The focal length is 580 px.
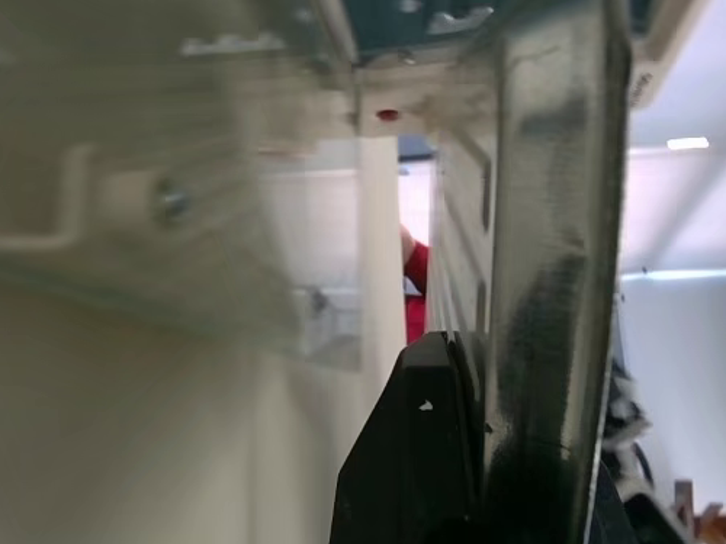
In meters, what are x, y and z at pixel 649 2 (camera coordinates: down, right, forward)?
(-0.115, 0.122, 0.238)

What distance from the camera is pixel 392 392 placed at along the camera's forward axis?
0.075 m

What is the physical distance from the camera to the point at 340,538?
0.060m

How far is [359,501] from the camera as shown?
6.2 centimetres

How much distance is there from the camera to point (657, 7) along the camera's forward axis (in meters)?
0.240

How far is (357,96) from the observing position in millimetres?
287

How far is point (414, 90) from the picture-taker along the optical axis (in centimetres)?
28.1

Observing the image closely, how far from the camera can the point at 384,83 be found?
0.916ft

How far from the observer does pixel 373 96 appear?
285 millimetres

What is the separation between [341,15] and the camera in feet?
0.781
